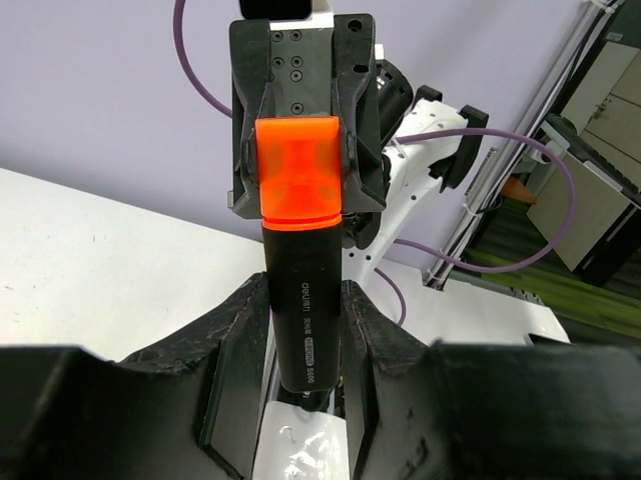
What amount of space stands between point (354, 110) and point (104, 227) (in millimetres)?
660

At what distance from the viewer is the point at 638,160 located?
2.695 m

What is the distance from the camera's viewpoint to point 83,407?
3.1 cm

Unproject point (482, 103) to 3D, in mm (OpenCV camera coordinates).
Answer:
(269, -234, 651)

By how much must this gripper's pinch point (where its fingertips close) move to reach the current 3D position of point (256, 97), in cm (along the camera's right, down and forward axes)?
(-2.1, -7.9, 1.7)

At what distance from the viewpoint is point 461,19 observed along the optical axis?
0.589m

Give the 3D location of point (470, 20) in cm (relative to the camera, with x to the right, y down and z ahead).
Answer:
(22.6, -33.8, 58.9)

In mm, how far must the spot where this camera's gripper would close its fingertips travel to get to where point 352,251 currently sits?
352

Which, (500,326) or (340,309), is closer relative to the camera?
(340,309)

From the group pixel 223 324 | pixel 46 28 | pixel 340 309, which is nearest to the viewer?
pixel 223 324

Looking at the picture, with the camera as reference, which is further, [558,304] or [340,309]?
[558,304]

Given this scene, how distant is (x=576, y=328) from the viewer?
2381mm

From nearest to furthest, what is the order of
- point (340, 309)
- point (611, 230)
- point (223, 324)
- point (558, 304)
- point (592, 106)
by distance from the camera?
point (223, 324) < point (340, 309) < point (558, 304) < point (611, 230) < point (592, 106)

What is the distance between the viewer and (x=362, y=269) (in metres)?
0.503

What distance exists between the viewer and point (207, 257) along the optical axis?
70.5 cm

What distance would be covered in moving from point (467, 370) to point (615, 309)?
135.29 inches

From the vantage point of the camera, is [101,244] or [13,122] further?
[13,122]

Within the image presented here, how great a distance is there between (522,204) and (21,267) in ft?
13.149

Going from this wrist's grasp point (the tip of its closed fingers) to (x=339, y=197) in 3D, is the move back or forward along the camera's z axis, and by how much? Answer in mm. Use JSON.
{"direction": "back", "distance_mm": 19}

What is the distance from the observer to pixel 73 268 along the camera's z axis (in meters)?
0.595

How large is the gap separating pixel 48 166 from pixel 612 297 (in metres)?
3.460

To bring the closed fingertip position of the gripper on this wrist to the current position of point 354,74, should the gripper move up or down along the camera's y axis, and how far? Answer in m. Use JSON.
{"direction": "up", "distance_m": 0.095}

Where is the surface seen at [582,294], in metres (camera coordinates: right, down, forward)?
(1.862, 0.363, 2.769)

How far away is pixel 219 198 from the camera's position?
2.574 ft

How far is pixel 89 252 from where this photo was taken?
63.1 centimetres

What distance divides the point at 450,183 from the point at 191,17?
18.77 inches

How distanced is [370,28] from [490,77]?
1.732 ft
